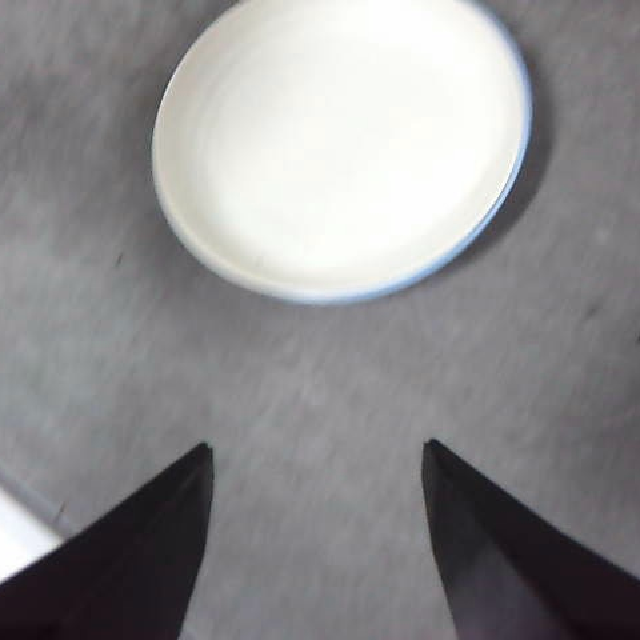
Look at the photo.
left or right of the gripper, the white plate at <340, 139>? right
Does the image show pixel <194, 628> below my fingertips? yes
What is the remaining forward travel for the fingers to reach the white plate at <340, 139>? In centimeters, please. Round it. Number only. 26
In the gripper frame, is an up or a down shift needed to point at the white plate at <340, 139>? up
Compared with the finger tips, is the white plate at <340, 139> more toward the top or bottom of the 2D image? top
